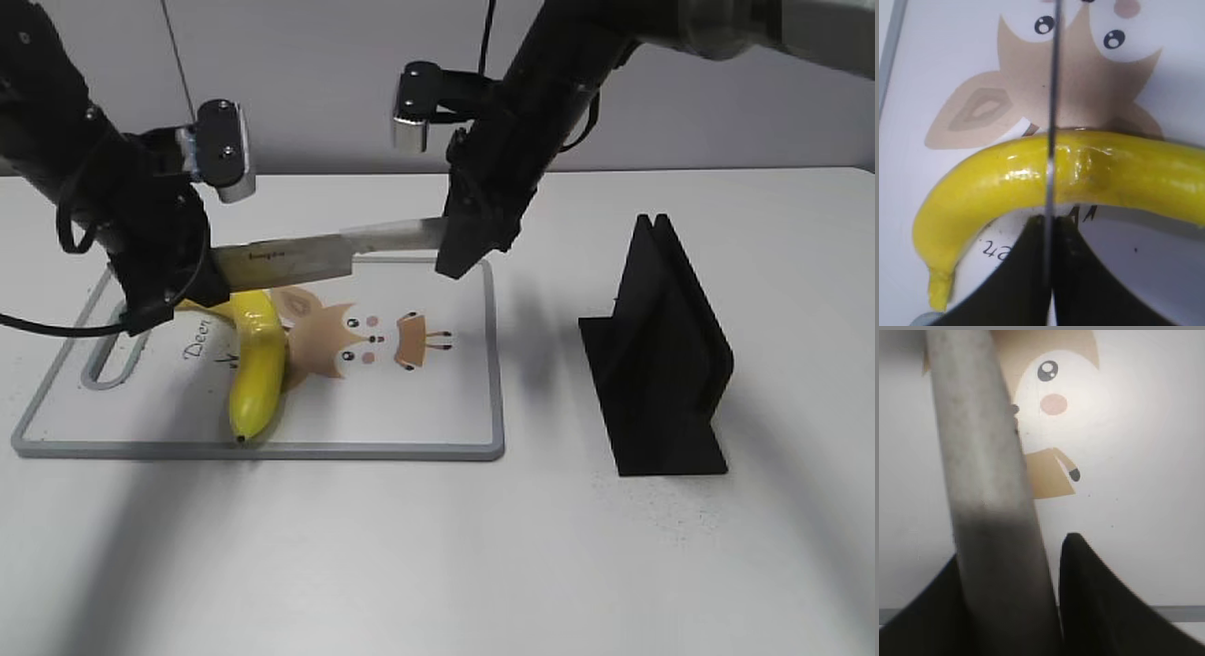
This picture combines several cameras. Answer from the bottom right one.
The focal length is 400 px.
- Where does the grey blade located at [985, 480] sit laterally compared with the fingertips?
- left by 0.9 centimeters
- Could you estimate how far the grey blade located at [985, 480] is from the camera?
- 8.5 centimeters
